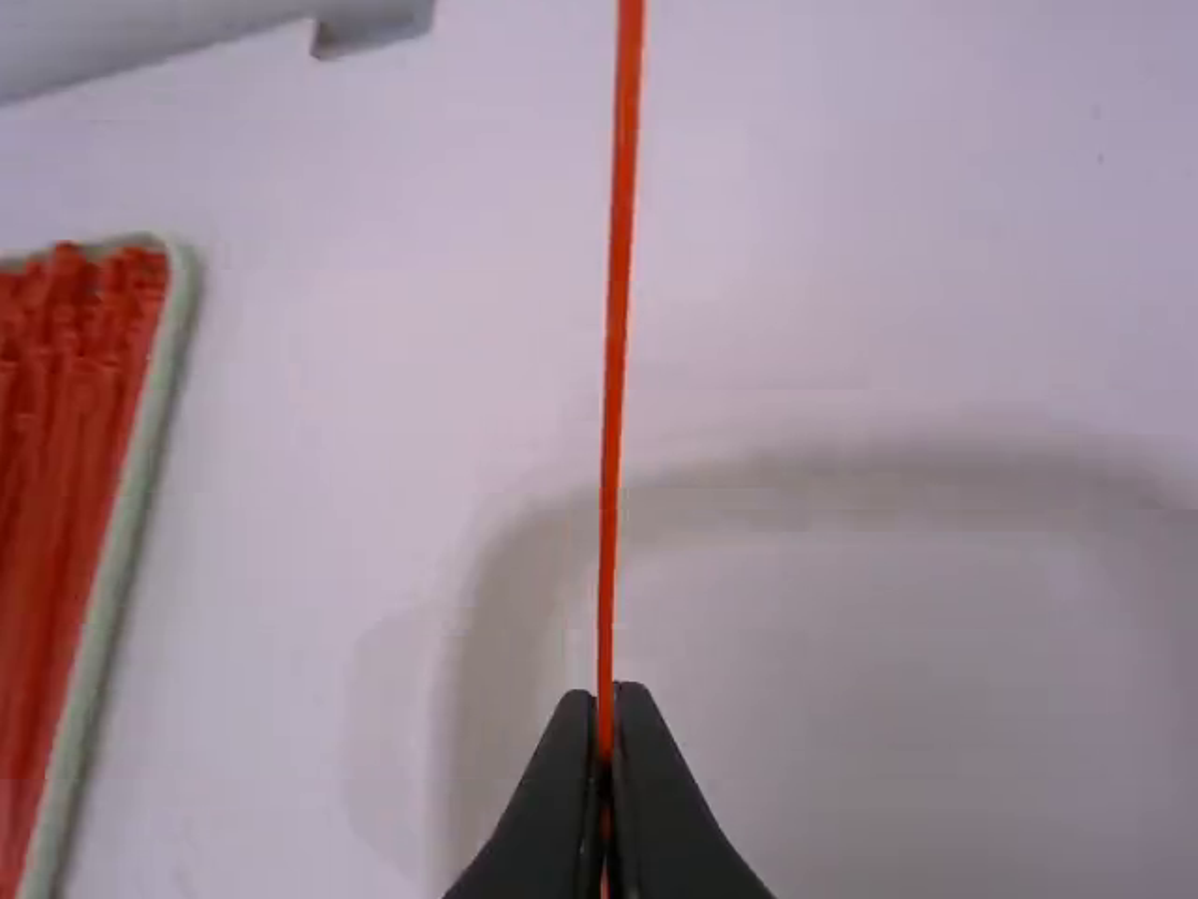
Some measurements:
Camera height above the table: 213 millimetres
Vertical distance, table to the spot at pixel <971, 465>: 26 millimetres
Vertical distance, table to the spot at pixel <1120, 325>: 0 millimetres
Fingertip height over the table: 117 millimetres
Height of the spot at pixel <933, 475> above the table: 23 millimetres
